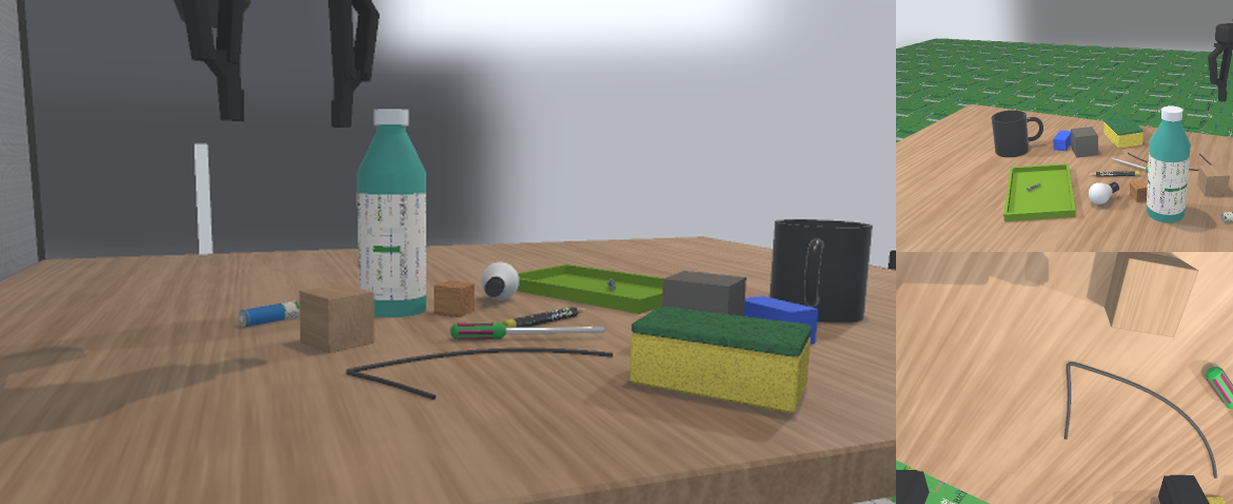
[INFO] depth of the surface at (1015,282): 9.0 inches.
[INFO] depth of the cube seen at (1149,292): 7.6 inches.
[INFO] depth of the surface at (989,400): 10.8 inches.
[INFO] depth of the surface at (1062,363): 10.2 inches.
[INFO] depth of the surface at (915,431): 11.4 inches.
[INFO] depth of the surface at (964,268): 8.8 inches.
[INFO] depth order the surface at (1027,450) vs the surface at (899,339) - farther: The surface at (1027,450).
